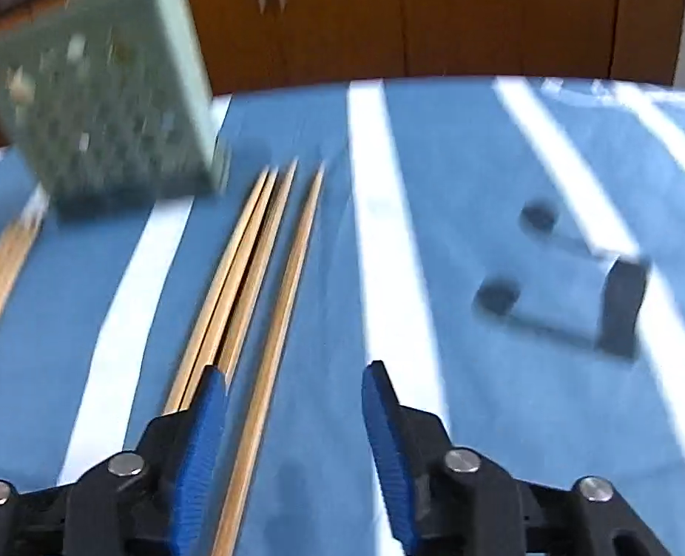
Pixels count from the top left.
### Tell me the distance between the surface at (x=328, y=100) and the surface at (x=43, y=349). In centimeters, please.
28.7 cm.

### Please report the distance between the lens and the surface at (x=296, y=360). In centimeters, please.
19.6 cm.

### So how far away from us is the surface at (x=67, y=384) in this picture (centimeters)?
19.1 cm.

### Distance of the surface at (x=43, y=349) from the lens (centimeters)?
20.7 cm.

